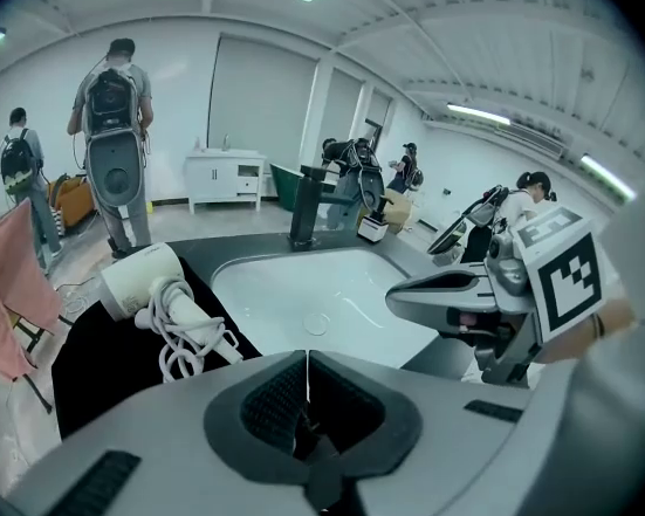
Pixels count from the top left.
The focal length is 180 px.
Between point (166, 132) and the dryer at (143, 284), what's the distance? Approximately 2.85m.
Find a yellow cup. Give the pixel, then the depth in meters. No yellow cup in view, so I can't say.
